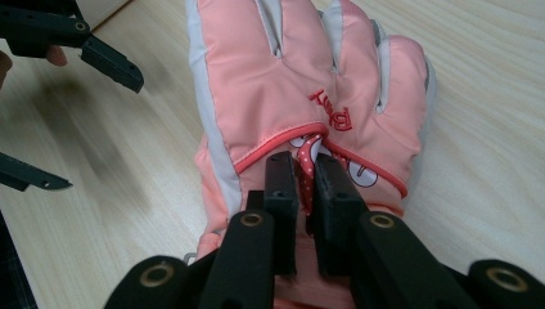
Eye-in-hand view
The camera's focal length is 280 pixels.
Please report the distance between the lens and the spot at pixel (x=85, y=75). In cm, please.

Around 24.6 centimeters.

i need the depth for the glove at (x=270, y=84)
In cm, please.

Close to 9.9 centimeters.

Report the depth value at the spot at pixel (x=337, y=14). In cm, please.

I'd say 12.4 centimeters.

Distance of the glove at (x=270, y=84) relative to the spot at pixel (x=85, y=75)? In cm, please.

It comes to 22.6 centimeters.

What's the range from the camera to the spot at pixel (x=45, y=44)? In cm, please.

Looks like 17.9 centimeters.

